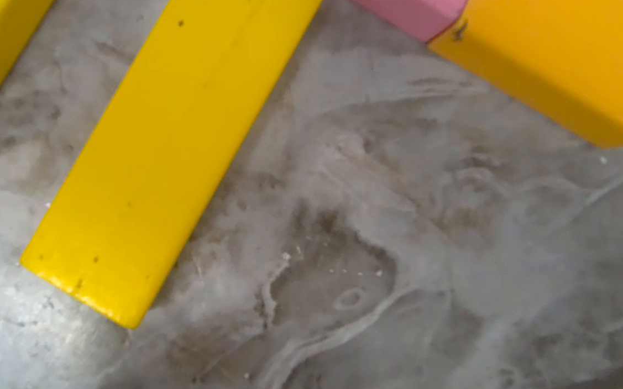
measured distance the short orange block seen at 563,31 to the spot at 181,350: 0.123 meters
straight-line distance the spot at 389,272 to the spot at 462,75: 0.056 meters
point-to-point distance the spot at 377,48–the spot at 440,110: 0.024 meters
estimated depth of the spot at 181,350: 0.093 meters
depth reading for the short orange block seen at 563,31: 0.107 meters
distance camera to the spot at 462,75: 0.116 meters
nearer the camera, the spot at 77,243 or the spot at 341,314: The spot at 77,243
